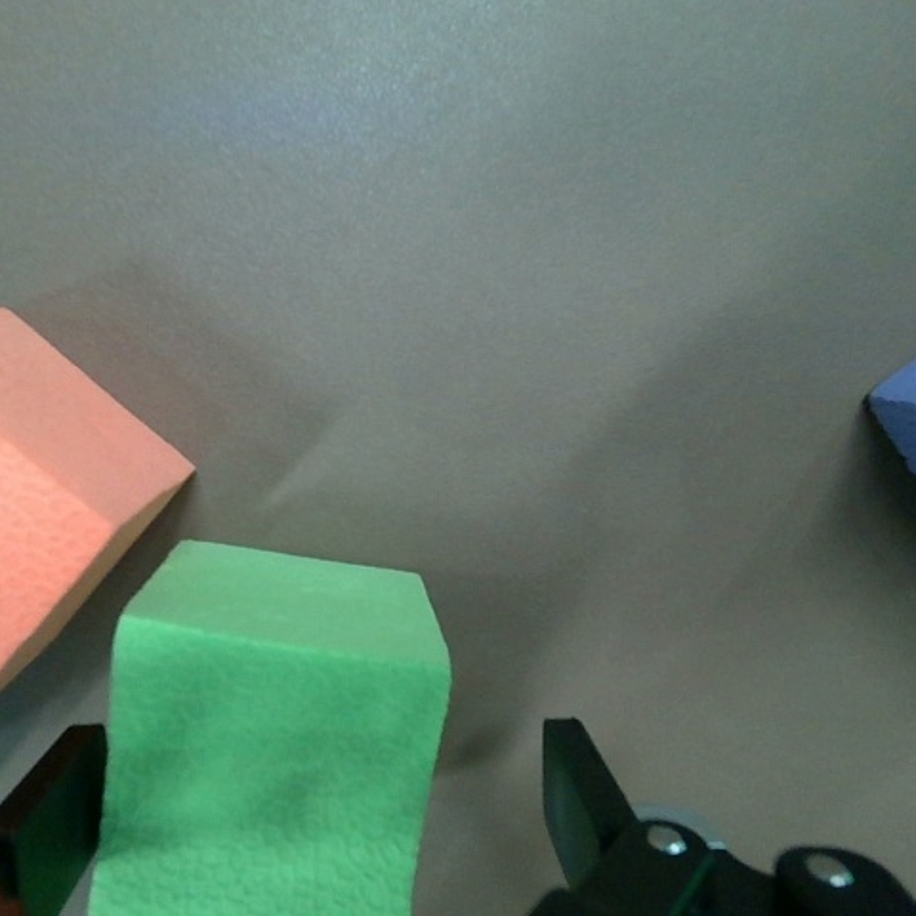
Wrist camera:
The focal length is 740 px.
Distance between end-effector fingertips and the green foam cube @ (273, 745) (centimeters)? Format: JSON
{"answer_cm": 3.8}
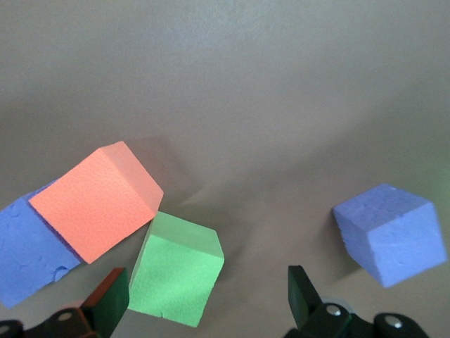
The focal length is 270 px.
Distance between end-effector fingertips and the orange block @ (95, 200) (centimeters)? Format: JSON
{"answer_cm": 8.8}
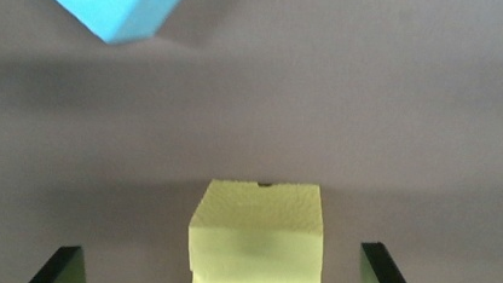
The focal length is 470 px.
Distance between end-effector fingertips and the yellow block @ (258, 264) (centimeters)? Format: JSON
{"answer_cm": 4.3}
